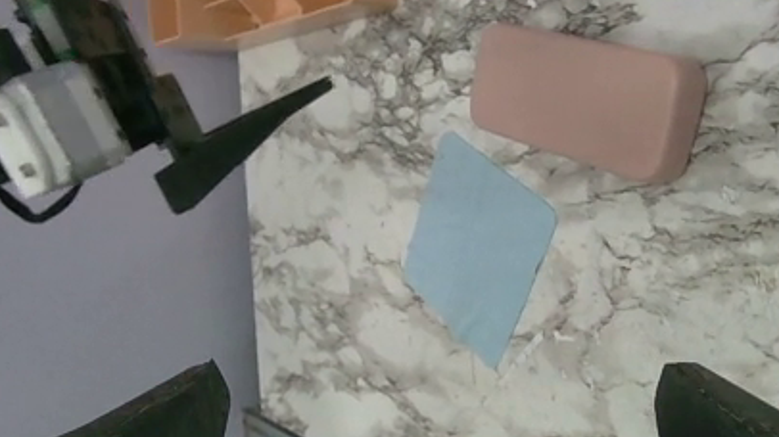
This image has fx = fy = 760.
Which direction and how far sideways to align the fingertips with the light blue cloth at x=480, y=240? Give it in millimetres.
17 millimetres right
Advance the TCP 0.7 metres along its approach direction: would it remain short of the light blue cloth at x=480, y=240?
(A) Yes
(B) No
(B)
